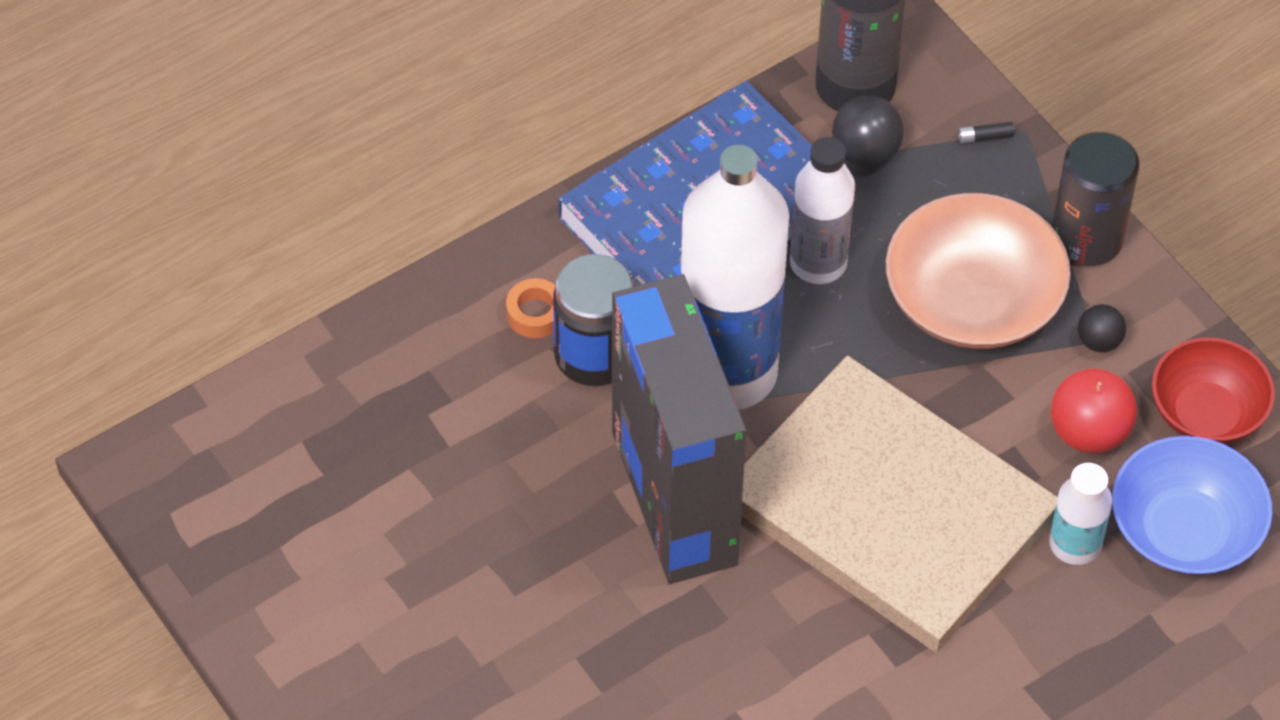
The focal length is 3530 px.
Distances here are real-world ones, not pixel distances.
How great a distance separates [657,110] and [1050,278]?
1296 millimetres

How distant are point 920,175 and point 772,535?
0.412m

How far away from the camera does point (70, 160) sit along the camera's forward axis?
14.214 feet

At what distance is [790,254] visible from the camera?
3.179 metres

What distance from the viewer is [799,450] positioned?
304.8 cm

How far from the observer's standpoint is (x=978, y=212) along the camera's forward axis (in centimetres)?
318.6

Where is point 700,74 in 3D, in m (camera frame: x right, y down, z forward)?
(0.076, -0.357, 4.412)

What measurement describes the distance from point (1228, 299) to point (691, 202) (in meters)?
1.469

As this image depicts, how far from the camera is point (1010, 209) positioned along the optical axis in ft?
10.423

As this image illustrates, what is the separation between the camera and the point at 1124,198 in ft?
10.193

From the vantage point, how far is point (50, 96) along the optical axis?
4386 mm

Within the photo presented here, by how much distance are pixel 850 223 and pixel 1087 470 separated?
33.5cm

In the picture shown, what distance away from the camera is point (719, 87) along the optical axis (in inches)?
173.27

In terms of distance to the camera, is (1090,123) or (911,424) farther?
(1090,123)

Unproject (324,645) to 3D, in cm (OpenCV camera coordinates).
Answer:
(-26.5, 24.0, 297.0)

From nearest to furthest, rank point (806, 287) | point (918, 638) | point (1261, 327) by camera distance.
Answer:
point (918, 638) < point (806, 287) < point (1261, 327)

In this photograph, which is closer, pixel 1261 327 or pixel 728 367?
pixel 728 367
